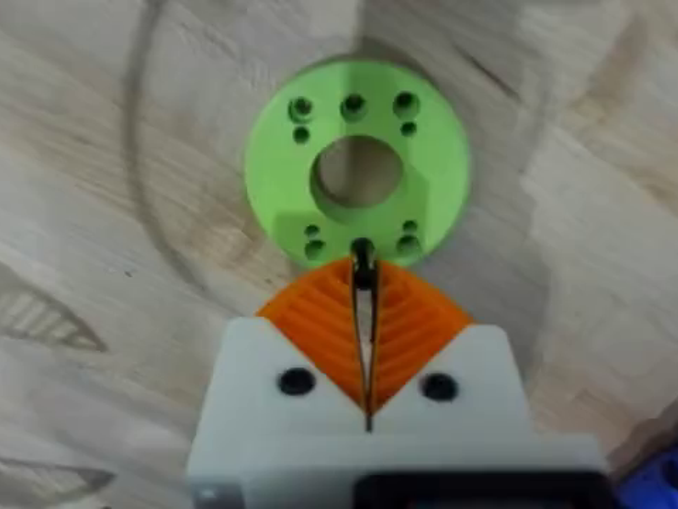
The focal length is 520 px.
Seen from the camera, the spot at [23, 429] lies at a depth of 304 mm.
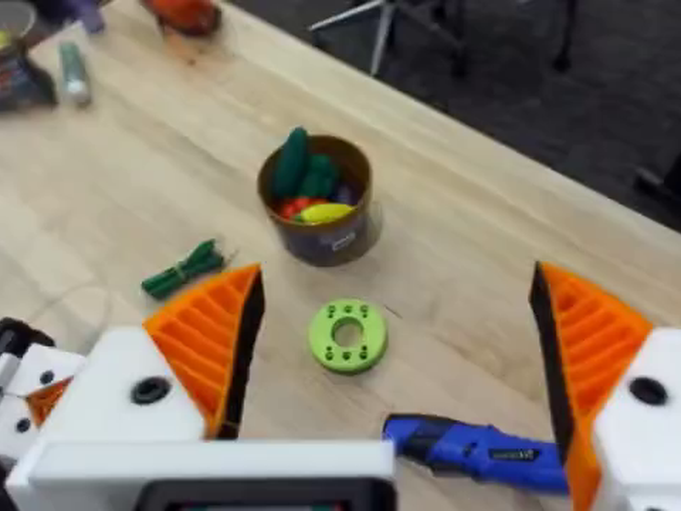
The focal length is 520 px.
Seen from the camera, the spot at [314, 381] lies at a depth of 593 mm.
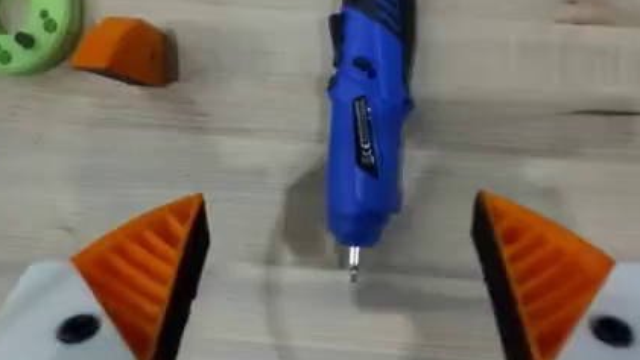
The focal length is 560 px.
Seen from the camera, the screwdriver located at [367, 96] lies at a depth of 343 mm.
